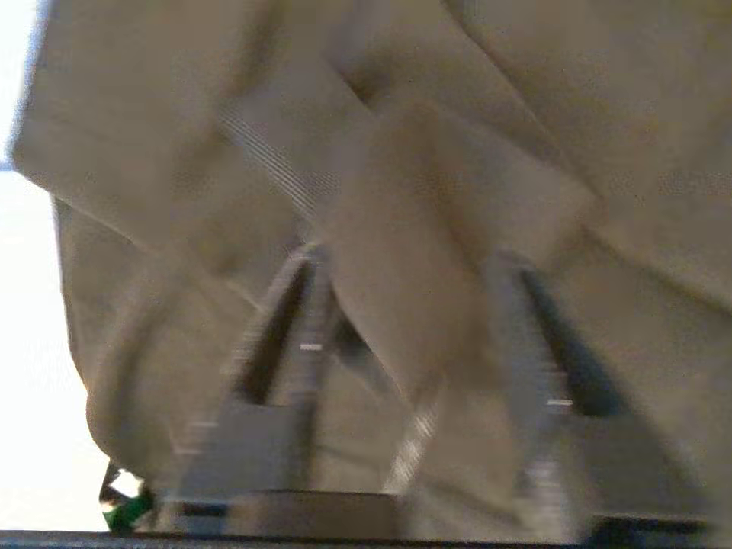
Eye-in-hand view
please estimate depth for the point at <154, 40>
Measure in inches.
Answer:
about 10.0 inches
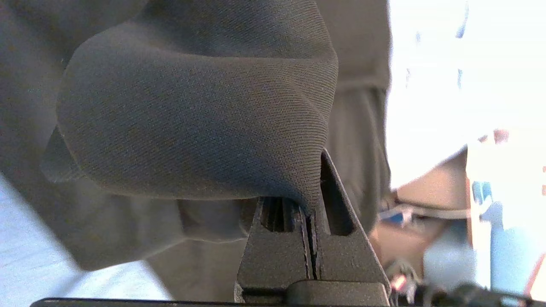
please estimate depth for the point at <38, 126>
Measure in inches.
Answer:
about 9.3 inches
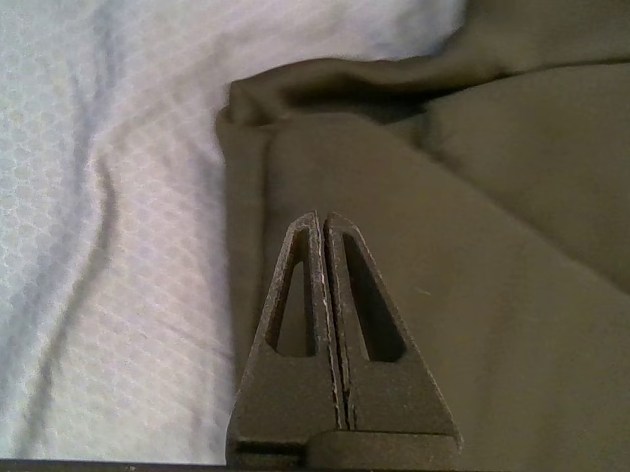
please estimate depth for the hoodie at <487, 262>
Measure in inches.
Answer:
about 8.7 inches
